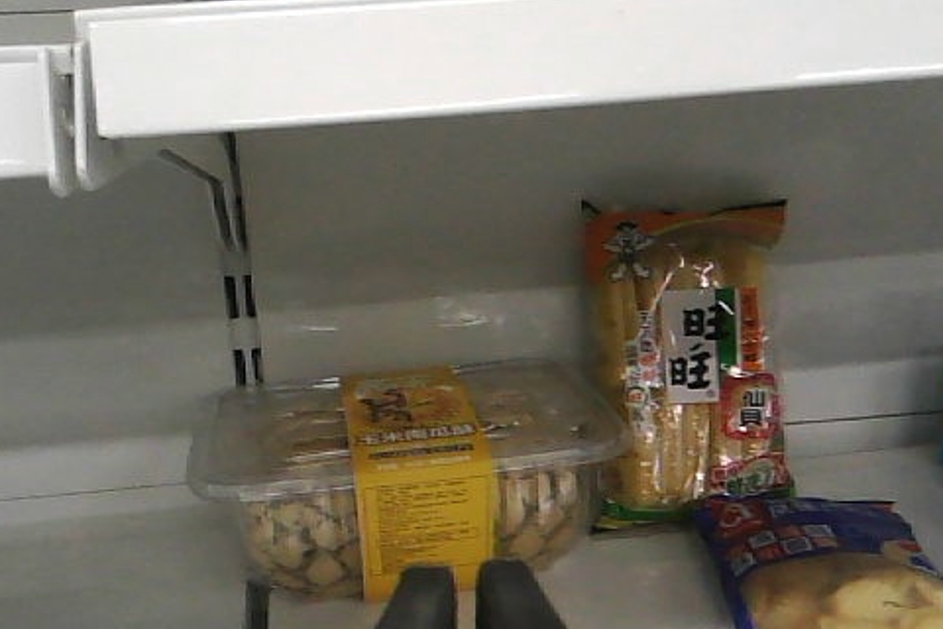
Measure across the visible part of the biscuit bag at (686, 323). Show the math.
True size ≈ 18.4 cm
Edge pixels: (683, 212), (692, 507)
Apparent size = √((692 - 683)² + (507 - 212)²) = 295 px
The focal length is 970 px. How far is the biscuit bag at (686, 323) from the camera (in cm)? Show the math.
Depth = focal length · true size / apparent size = 970 · 18.4 / 295 = 60.5 cm
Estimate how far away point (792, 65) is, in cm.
24.7
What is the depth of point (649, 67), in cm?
24.3
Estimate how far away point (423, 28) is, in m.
0.237
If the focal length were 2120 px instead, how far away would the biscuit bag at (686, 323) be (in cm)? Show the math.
Depth = focal length · true size / apparent size = 2120 · 18.4 / 295 = 132.2 cm
